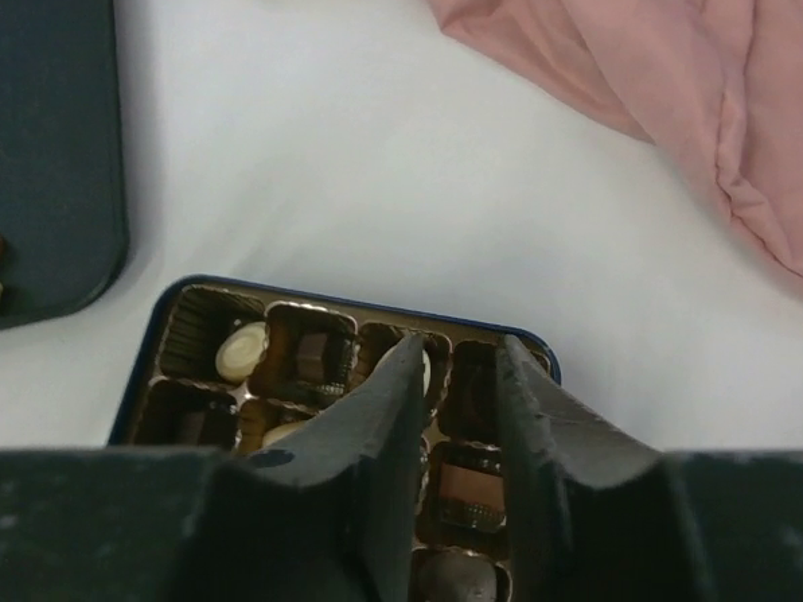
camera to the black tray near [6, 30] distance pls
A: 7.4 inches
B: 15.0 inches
B: 15.0 inches
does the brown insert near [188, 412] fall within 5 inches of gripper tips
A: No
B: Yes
A: No
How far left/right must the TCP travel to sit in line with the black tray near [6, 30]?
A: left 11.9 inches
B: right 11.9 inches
A: left 11.9 inches
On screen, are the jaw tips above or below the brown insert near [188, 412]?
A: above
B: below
A: above
